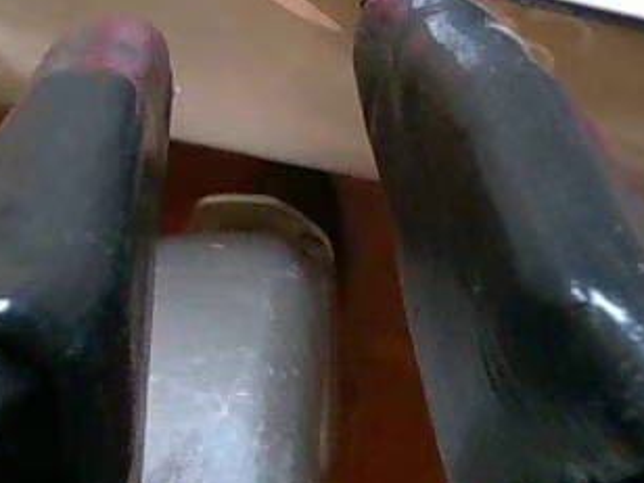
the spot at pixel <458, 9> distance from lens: 83 millimetres
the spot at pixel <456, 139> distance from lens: 70 millimetres
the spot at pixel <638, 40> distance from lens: 205 millimetres
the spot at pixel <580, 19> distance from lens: 203 millimetres
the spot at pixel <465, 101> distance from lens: 70 millimetres
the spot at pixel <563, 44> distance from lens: 206 millimetres
